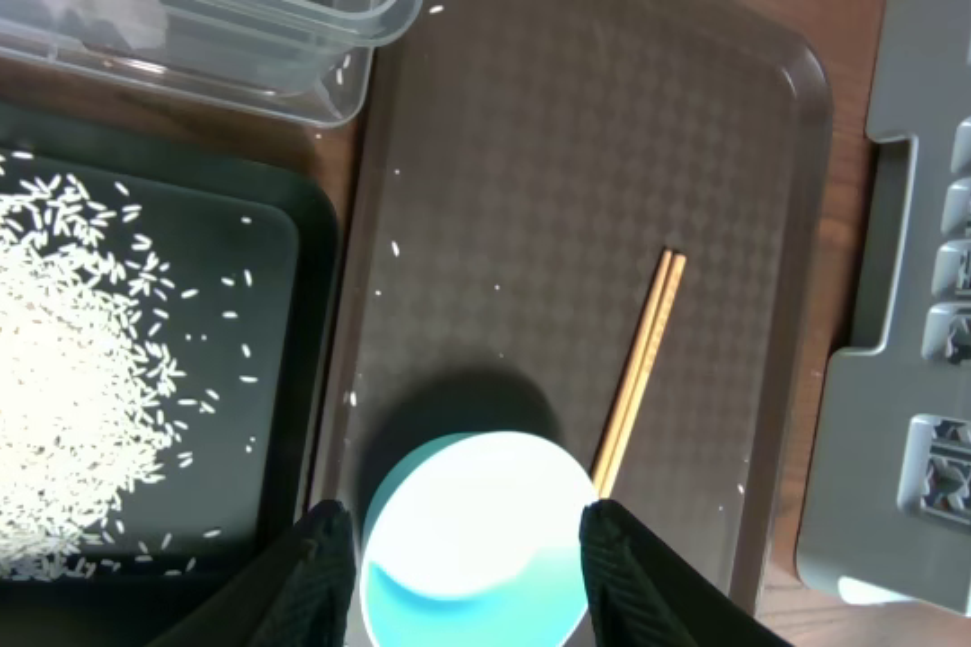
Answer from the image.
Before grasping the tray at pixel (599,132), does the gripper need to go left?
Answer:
nope
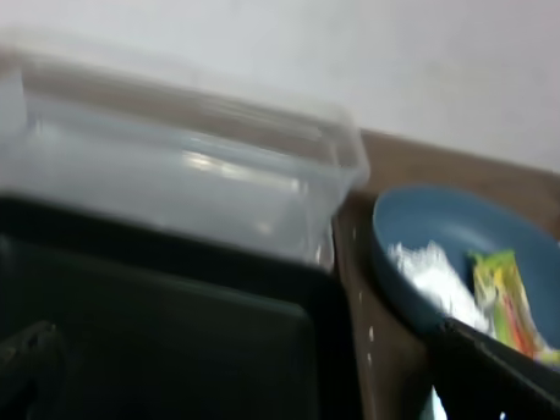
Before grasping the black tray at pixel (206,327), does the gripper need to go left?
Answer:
yep
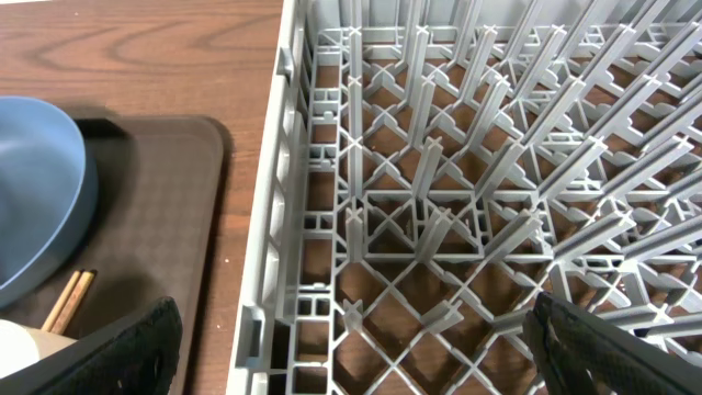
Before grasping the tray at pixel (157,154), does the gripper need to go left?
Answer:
yep
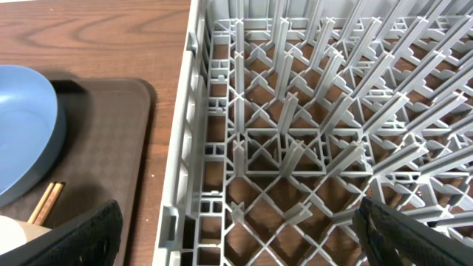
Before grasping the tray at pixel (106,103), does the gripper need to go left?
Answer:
yep
